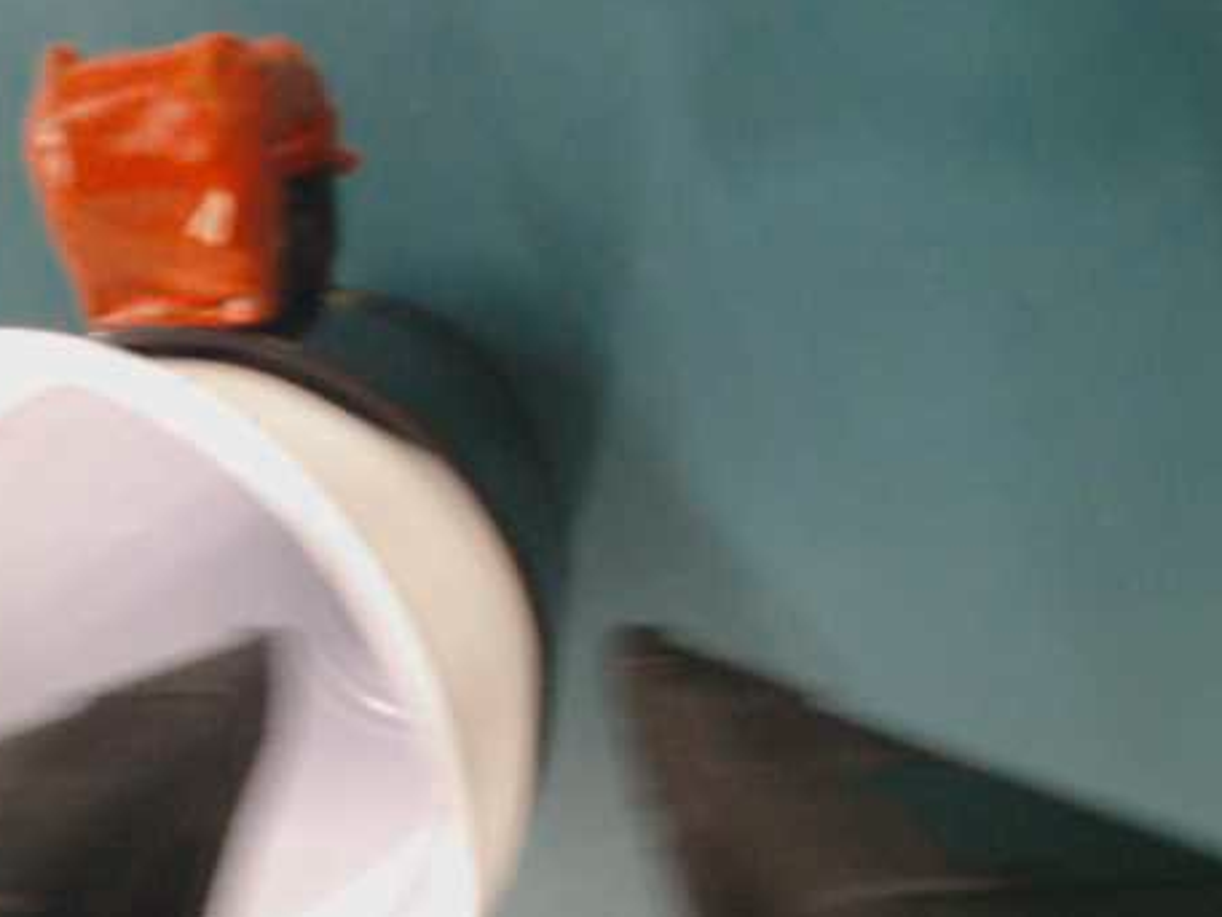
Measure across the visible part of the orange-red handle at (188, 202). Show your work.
True size: about 2.6 cm
Edge pixels: (183, 329), (196, 37)
Apparent size = sqrt((196 - 183)^2 + (329 - 37)^2) = 292 px
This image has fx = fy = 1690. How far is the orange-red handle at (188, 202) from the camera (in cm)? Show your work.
Depth = focal length * true size / apparent size = 1690 * 2.6 / 292 = 15.0 cm
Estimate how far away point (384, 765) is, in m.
0.207
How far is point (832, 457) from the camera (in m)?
0.222
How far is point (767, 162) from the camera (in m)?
0.211
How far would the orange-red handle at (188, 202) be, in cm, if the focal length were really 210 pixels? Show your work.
Depth = focal length * true size / apparent size = 210 * 2.6 / 292 = 1.9 cm
